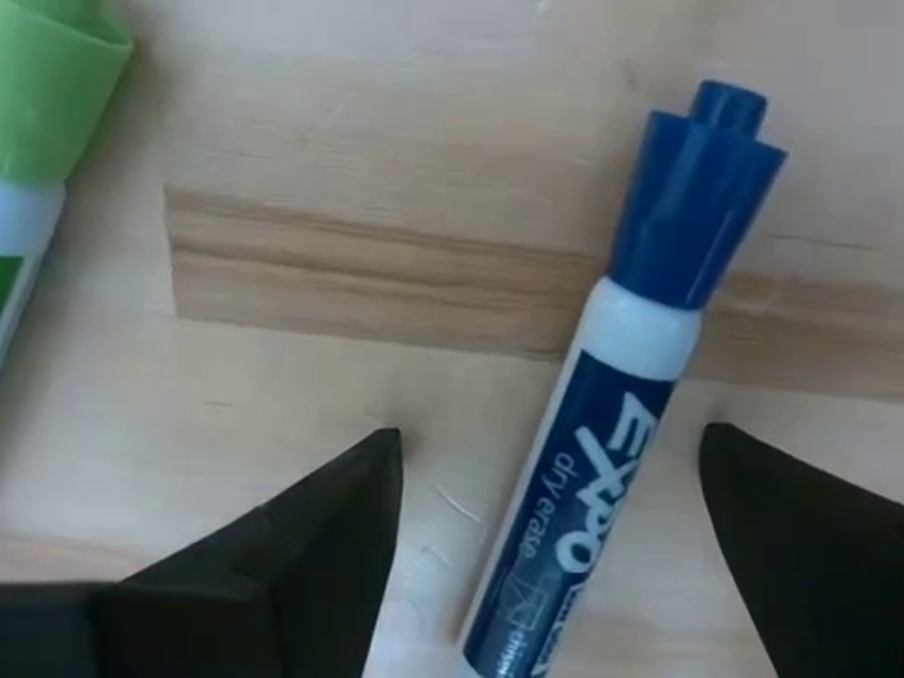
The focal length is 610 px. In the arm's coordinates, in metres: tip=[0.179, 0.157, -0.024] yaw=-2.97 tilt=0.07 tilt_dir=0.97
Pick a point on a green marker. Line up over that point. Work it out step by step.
Green marker: at (36, 49)
Where the gripper would land: (553, 446)
Offset right in the image ≈ -0.066 m
Offset up in the image ≈ 0.063 m
Image right, in the arm's axes = (cos(yaw), sin(yaw)) = (cos(-2.97), sin(-2.97)) = (-0.985, -0.171)
Image up, in the arm's axes = (-sin(yaw), cos(yaw)) = (0.171, -0.985)
Move = offset right · image right + offset up · image up = -0.066 · (-0.985, -0.171) + 0.063 · (0.171, -0.985) = (0.076, -0.051) m
New position = tip + move = (0.179, 0.157) + (0.076, -0.051) = (0.255, 0.106) m
Length of the move = √(0.076² + (-0.051)²) = 0.092 m
Lined up before moving (within 0.02 m)? 0.092 ≥ 0.02, so no
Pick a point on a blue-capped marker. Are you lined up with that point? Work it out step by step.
Blue-capped marker: at (707, 168)
Where the gripper would land: (553, 446)
Offset right in the image ≈ 0.015 m
Offset up in the image ≈ 0.050 m
Image right, in the arm's axes = (cos(yaw), sin(yaw)) = (cos(-2.97), sin(-2.97)) = (-0.985, -0.171)
Image up, in the arm's axes = (-sin(yaw), cos(yaw)) = (0.171, -0.985)
Move = offset right · image right + offset up · image up = 0.015 · (-0.985, -0.171) + 0.050 · (0.171, -0.985) = (-0.006, -0.052) m
New position = tip + move = (0.179, 0.157) + (-0.006, -0.052) = (0.173, 0.105) m
Length of the move = √((-0.006)² + (-0.052)²) = 0.052 m
Lined up (within 0.02 m)? 0.052 ≥ 0.02, so no
